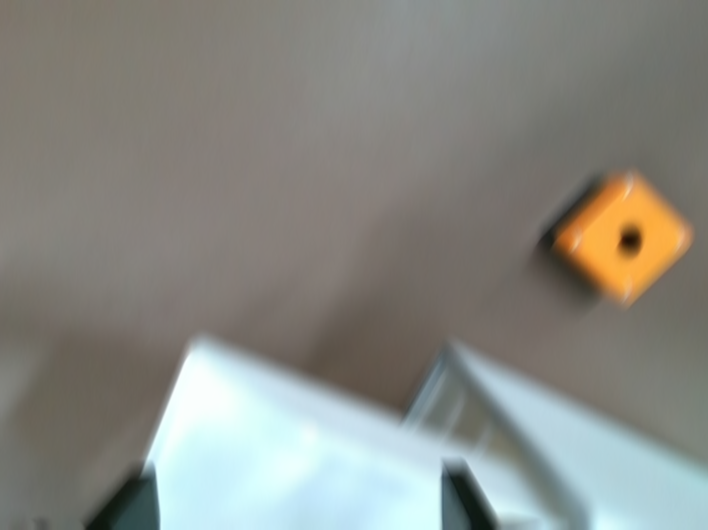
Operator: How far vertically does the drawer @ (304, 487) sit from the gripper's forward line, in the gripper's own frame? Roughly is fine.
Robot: 5 cm down
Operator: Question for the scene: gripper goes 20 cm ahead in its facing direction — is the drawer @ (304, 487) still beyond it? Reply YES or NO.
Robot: NO
